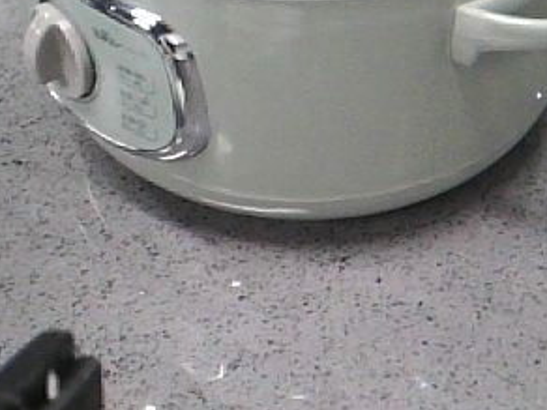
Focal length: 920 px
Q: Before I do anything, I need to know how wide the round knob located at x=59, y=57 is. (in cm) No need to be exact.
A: 3
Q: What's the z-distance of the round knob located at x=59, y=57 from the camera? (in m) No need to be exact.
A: 0.35
